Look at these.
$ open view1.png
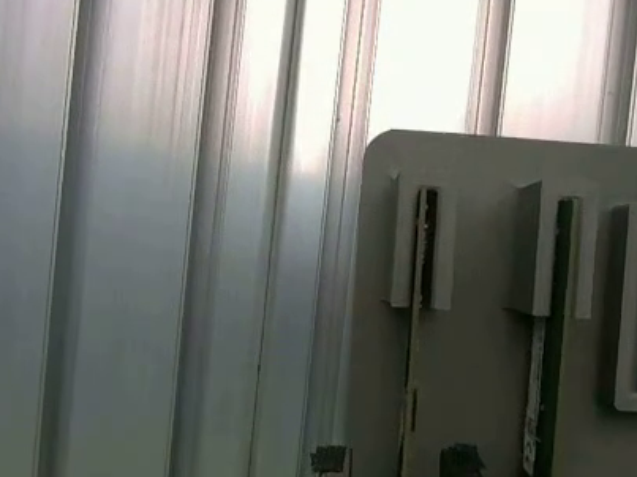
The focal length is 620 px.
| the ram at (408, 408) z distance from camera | 6.4 in. |
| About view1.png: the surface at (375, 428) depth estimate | 6.9 in. |
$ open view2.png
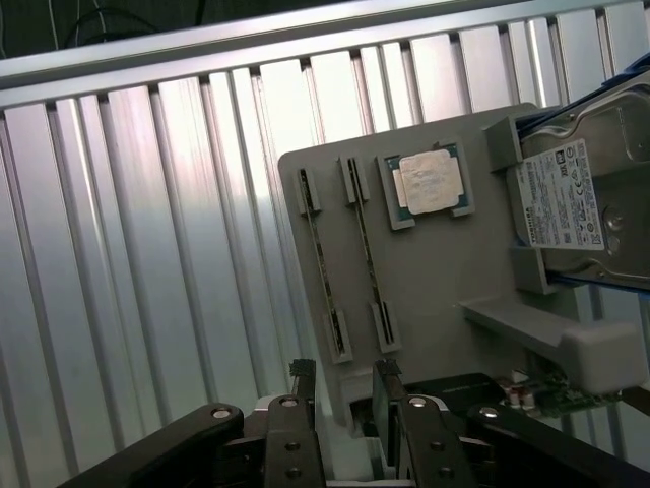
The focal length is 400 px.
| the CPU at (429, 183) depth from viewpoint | 11.5 in. |
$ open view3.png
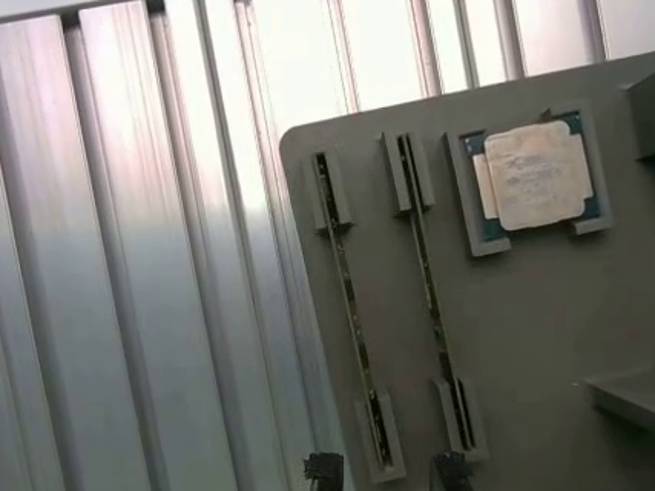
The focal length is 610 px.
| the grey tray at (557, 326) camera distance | 10.6 in. |
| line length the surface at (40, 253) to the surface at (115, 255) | 1.4 in. |
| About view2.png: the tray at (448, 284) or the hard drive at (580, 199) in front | The hard drive. |
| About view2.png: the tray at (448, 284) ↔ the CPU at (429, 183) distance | 3.1 in. |
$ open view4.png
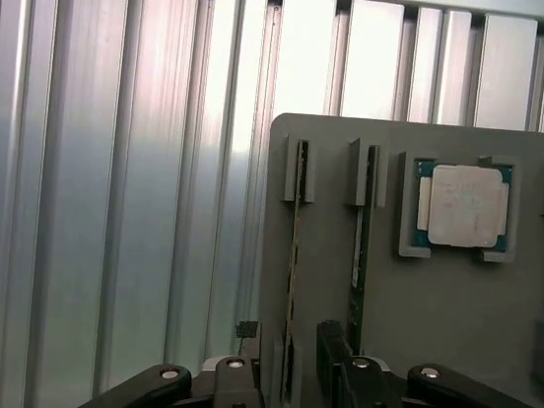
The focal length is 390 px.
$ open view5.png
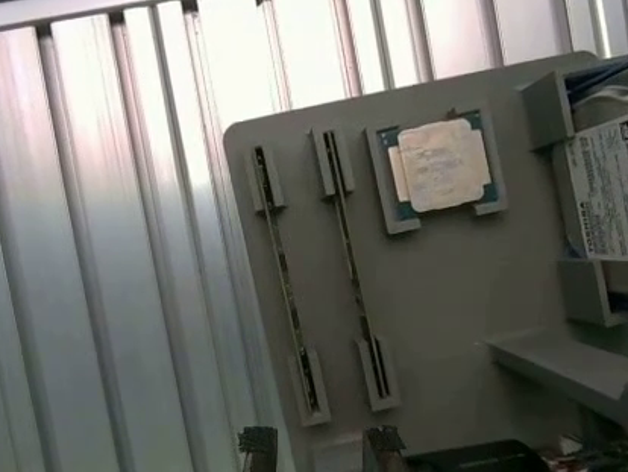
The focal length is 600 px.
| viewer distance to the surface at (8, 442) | 12.2 in. |
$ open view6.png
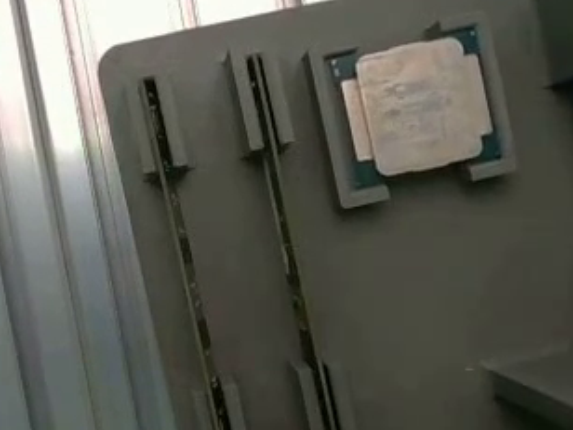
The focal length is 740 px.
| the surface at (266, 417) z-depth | 10.3 in. |
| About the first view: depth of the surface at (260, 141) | 7.4 in. |
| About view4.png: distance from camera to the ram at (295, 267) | 8.3 in. |
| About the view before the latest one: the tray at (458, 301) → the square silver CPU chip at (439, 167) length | 2.8 in. |
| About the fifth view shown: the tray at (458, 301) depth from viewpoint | 12.6 in. |
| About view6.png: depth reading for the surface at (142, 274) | 10.2 in. |
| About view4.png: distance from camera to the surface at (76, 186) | 8.7 in. |
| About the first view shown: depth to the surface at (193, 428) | 7.3 in. |
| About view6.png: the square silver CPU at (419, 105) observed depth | 10.3 in. |
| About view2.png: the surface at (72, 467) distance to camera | 12.2 in. |
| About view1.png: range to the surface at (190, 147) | 7.4 in. |
